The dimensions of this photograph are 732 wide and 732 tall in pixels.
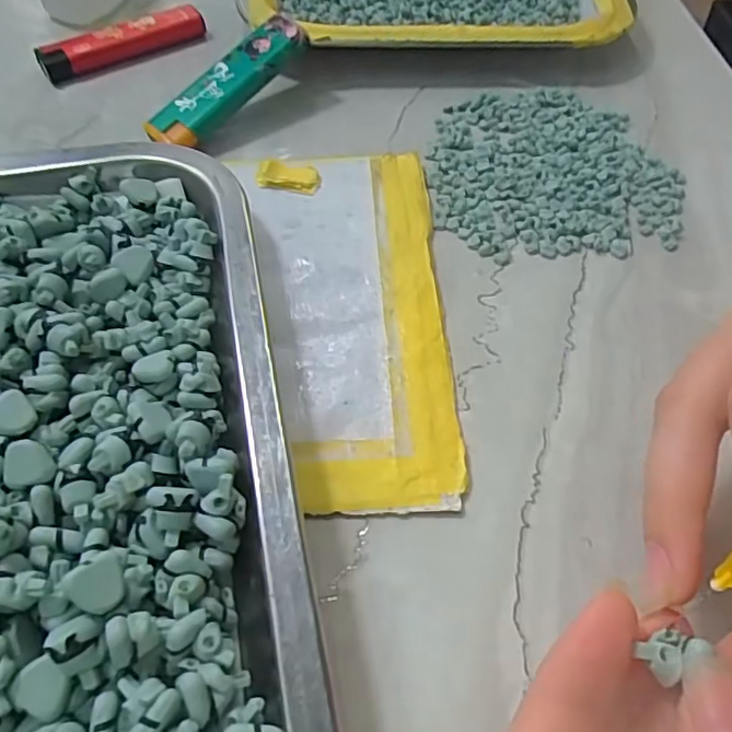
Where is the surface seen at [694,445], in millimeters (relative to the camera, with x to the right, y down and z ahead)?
(73, 18, 144)

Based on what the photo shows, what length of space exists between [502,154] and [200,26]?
0.561ft

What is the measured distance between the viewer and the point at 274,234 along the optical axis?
24.3 centimetres

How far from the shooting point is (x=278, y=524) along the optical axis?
161 millimetres

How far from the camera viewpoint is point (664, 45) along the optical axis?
33.3cm

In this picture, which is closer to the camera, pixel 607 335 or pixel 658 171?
pixel 607 335

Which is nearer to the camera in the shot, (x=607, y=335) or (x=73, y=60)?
(x=607, y=335)

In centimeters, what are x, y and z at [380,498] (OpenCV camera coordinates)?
(0.4, 3.8, 18.8)

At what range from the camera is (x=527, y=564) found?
181mm

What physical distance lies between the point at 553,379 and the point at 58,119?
0.796ft

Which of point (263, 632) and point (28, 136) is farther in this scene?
point (28, 136)

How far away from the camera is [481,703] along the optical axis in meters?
0.161

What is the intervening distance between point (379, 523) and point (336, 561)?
16 mm

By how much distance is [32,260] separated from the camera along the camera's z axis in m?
0.206

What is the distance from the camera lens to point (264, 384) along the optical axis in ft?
0.604

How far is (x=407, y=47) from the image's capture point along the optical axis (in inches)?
11.89

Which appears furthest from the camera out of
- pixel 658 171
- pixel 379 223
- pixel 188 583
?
pixel 658 171

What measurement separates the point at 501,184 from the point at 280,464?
15.7 cm

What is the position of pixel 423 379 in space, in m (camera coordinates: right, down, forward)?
(0.019, 0.004, 0.210)

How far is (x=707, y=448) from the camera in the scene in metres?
0.144

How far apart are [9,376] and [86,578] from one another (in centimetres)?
7.4

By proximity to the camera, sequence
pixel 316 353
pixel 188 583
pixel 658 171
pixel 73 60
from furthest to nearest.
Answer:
pixel 73 60, pixel 658 171, pixel 316 353, pixel 188 583

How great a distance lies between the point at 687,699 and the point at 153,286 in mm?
175
